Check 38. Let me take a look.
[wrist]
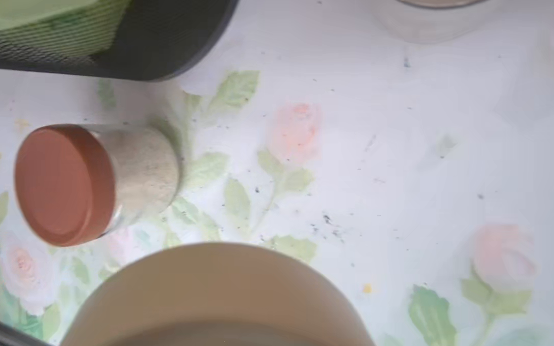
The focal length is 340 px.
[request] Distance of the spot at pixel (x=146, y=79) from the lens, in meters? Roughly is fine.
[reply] approximately 0.30 metres
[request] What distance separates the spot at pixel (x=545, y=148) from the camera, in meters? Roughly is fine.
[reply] approximately 0.25 metres
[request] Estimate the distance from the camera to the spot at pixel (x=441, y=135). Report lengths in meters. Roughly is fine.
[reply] approximately 0.26 metres
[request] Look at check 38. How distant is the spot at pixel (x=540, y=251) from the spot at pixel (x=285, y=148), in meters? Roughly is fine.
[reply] approximately 0.18 metres
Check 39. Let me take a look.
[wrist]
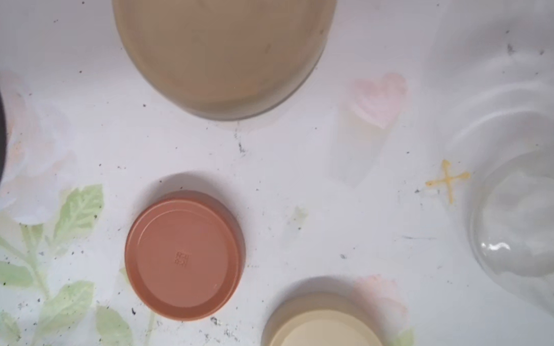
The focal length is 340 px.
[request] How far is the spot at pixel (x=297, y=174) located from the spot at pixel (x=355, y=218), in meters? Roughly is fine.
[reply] approximately 0.05 metres
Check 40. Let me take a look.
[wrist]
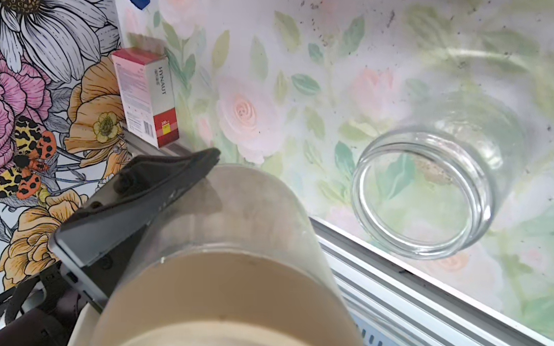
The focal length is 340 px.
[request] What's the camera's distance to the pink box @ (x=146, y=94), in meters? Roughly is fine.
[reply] approximately 0.50 metres
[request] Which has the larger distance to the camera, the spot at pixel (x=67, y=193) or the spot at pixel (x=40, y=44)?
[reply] the spot at pixel (x=67, y=193)
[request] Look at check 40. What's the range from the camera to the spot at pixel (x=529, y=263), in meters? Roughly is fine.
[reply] approximately 0.32 metres
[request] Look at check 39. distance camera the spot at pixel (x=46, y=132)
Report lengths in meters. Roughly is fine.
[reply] approximately 0.23 metres
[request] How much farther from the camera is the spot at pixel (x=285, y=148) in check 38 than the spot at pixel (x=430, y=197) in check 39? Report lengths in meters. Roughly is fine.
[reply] 0.04 metres
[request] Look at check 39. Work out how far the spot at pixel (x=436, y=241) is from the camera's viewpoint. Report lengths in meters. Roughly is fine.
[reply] approximately 0.25 metres
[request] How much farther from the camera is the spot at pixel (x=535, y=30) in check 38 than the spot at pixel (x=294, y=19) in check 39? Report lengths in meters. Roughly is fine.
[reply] 0.12 metres
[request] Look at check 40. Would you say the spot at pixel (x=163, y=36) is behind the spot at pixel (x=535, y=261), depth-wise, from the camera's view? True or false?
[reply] true
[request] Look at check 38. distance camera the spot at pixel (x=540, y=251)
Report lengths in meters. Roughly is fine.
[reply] approximately 0.26 metres
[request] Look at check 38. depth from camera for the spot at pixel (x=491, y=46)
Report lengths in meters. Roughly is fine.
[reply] approximately 0.25 metres
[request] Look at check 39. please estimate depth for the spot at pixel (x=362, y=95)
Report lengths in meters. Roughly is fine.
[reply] approximately 0.24 metres
